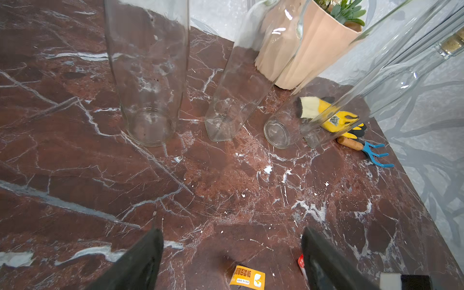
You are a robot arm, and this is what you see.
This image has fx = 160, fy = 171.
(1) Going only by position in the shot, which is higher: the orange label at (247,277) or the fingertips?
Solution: the fingertips
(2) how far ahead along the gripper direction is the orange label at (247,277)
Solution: 6.1 cm
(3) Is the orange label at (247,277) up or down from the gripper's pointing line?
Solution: down
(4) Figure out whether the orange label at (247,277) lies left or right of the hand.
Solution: right
